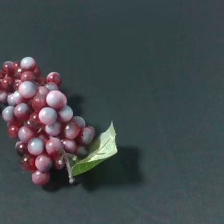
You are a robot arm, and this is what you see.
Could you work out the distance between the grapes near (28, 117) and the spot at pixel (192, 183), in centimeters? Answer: 19.3 cm
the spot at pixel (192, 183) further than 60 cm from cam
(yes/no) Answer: No
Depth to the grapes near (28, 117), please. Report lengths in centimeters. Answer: 40.6 cm
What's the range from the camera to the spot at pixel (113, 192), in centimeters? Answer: 40.2 cm
